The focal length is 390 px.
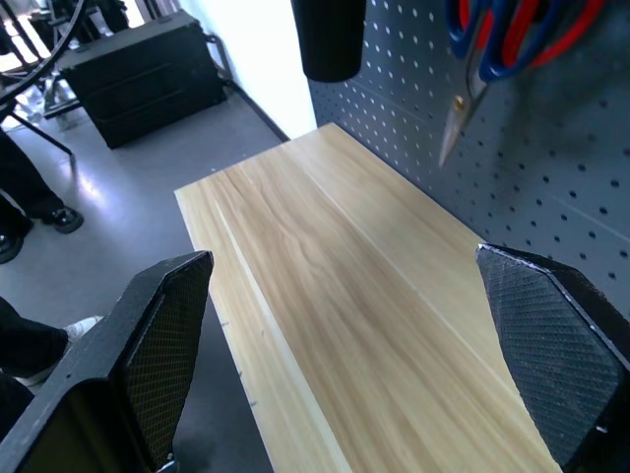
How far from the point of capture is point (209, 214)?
21.96 inches

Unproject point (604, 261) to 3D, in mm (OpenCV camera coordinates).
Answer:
(224, 21, 292)

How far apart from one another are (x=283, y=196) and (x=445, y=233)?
0.735 feet

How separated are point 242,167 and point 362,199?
0.744 feet

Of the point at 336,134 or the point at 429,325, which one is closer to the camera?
the point at 429,325

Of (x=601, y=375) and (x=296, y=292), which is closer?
(x=601, y=375)

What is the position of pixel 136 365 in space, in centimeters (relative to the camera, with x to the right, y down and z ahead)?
(-2.7, 2.1, 6.1)

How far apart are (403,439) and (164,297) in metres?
0.284

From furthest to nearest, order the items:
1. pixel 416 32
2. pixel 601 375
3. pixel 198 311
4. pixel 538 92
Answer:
1. pixel 416 32
2. pixel 538 92
3. pixel 198 311
4. pixel 601 375

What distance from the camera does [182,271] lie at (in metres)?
0.082

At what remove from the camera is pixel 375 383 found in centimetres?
32.9

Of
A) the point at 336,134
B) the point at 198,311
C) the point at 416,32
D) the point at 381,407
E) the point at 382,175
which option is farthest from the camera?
the point at 336,134

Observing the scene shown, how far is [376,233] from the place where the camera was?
453 millimetres

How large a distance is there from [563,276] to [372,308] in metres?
0.315

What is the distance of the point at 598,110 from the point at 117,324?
0.291 metres

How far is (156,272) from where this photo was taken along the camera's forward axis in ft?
0.263

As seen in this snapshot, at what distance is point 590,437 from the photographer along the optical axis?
0.063 metres

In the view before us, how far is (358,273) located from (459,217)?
13.6cm

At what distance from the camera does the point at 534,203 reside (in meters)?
0.328

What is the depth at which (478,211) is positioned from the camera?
1.332 ft

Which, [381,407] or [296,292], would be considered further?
[296,292]

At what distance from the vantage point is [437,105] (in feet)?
1.286

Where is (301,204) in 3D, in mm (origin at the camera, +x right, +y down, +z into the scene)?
(-11, -41, 523)
